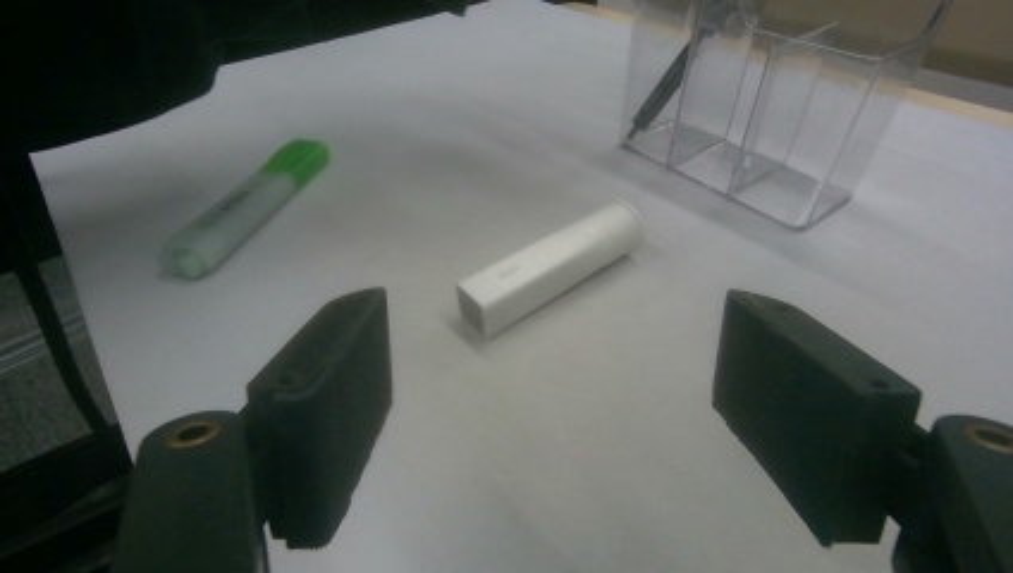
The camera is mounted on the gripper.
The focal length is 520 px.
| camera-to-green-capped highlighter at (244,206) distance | 27 cm |
